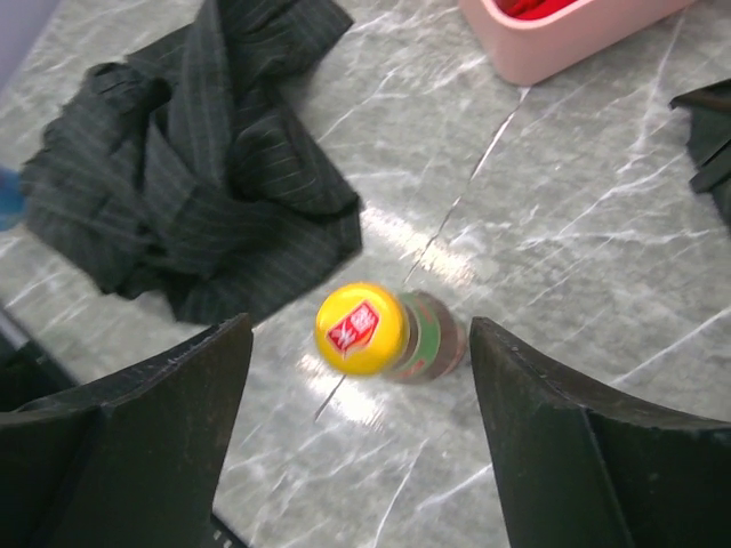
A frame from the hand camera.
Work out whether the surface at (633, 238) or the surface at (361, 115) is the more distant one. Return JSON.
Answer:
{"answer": "surface at (361, 115)"}
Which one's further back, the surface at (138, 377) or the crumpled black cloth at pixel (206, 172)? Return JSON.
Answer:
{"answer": "crumpled black cloth at pixel (206, 172)"}
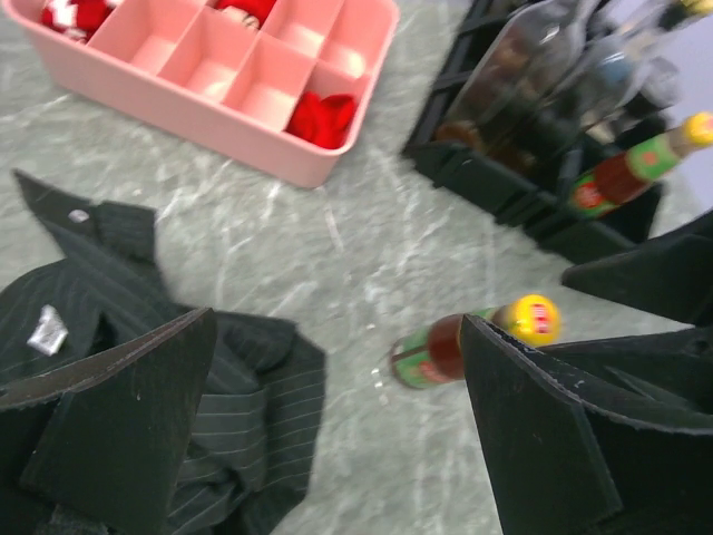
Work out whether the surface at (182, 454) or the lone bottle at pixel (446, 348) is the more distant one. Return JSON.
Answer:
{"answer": "lone bottle at pixel (446, 348)"}
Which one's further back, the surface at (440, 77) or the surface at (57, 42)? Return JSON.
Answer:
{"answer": "surface at (440, 77)"}
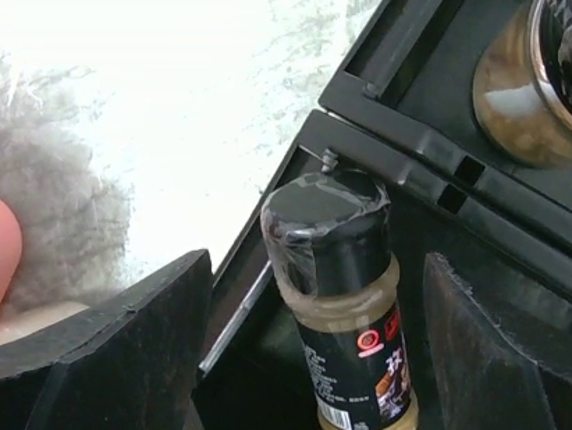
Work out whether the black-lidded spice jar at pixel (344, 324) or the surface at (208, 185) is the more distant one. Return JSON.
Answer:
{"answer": "surface at (208, 185)"}
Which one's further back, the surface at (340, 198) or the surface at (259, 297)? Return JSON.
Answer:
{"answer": "surface at (259, 297)"}
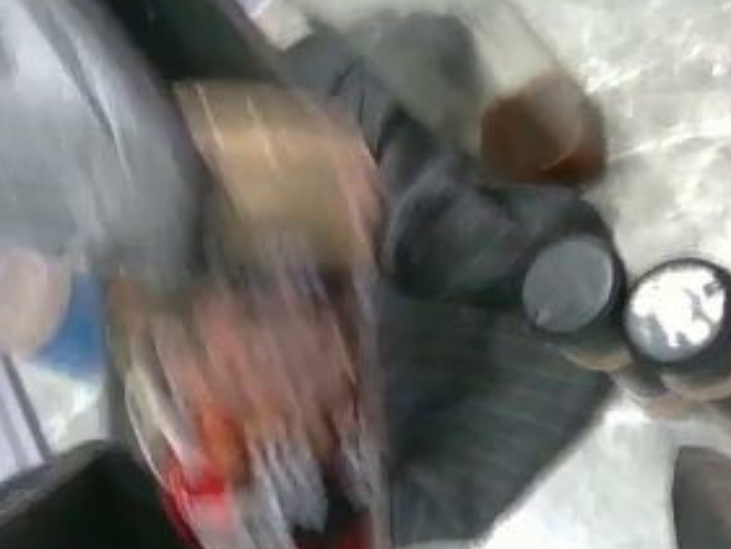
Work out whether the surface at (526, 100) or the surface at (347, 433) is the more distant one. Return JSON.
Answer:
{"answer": "surface at (526, 100)"}
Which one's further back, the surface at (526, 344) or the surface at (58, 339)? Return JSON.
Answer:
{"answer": "surface at (58, 339)"}
